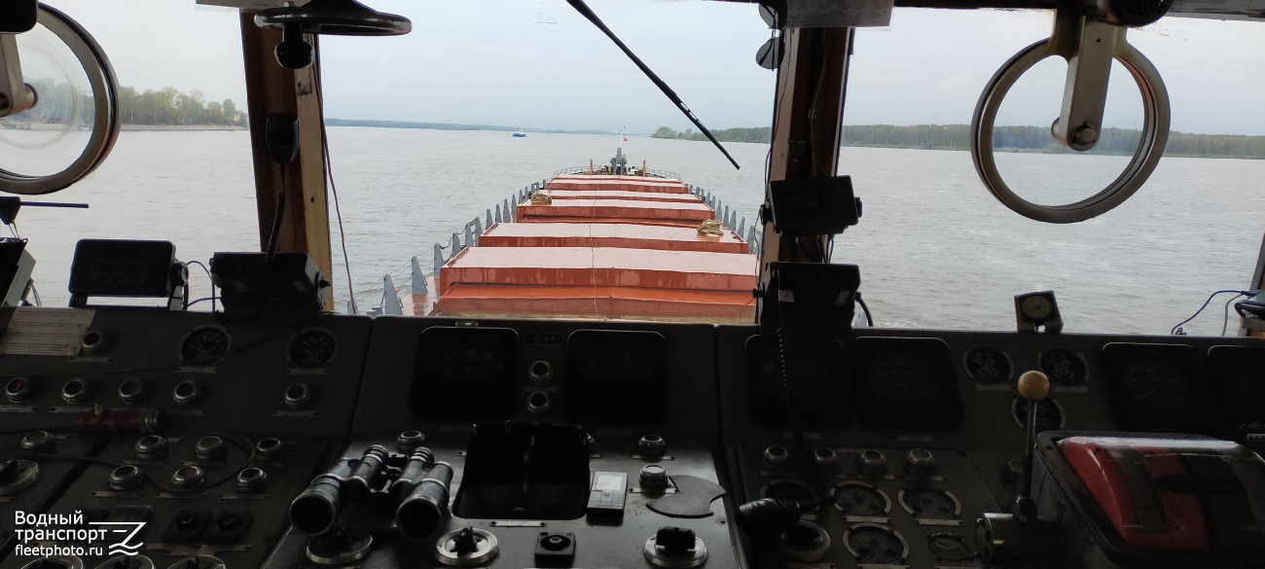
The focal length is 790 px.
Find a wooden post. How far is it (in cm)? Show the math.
Pixel: (310, 147)
Endpoints: (252, 13), (325, 308)
Size in the image = sqrt((325 - 252)^2 + (308 - 13)^2) = 304 px
Physical size: about 79.0 cm
Distance = focal length * physical size / size in the image = 790 * 79.0 / 304 = 205.3 cm
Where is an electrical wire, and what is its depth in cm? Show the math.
Pixel: (330, 172)
Endpoints: (312, 38), (353, 311)
Size in the image = sqrt((353 - 312)^2 + (311 - 38)^2) = 276 px
Physical size: about 76.0 cm
Distance = focal length * physical size / size in the image = 790 * 76.0 / 276 = 217.5 cm
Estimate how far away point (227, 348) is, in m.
1.734
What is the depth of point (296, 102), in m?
1.995
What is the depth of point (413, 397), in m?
1.680
